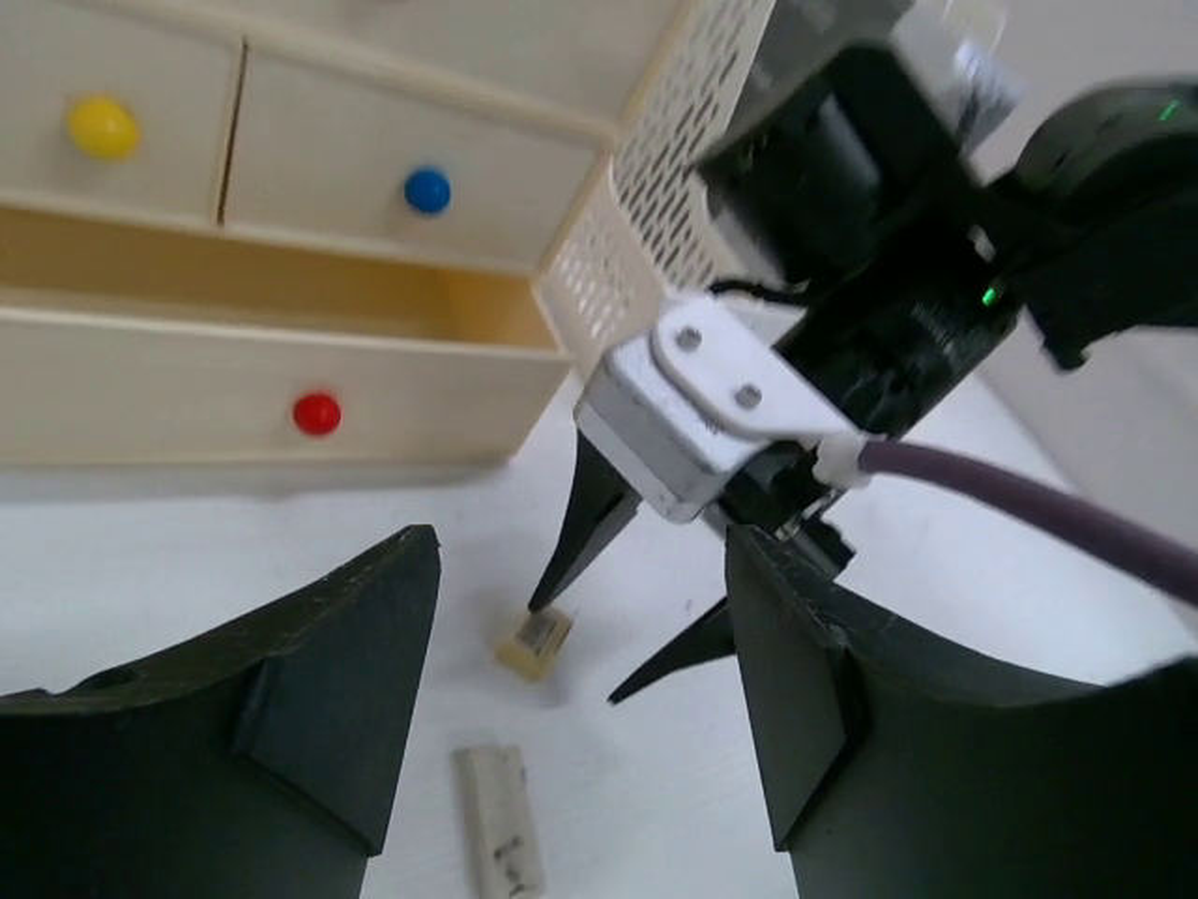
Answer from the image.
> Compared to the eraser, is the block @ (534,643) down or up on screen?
up
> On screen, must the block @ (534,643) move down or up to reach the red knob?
up
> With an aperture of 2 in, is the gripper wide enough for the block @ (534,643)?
yes
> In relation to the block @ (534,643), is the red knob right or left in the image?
left
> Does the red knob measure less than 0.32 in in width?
no
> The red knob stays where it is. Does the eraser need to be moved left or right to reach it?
left
